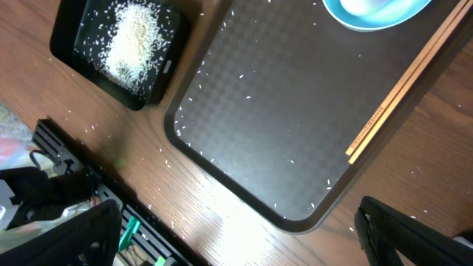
### Give the horizontal offset in the image from the fingertips to the black tray near (318, 71).
A: 113 millimetres left
B: 113 millimetres right
B

### how far till the fingertips are even with the light blue bowl near (400, 10)
A: 121 millimetres
B: 228 millimetres
B

### How far is it, along the gripper's heading, from the fingertips to the black tray near (318, 71)?
A: 92 millimetres
B: 442 millimetres
C: 155 millimetres
D: 262 millimetres
D

### Horizontal alignment with the light blue bowl near (400, 10) requires moving which way, left or right?
A: left
B: right
B

### What is the vertical displacement of the light blue bowl near (400, 10) from the gripper axis in the tool frame?
A: 84 millimetres down
B: 84 millimetres up
B

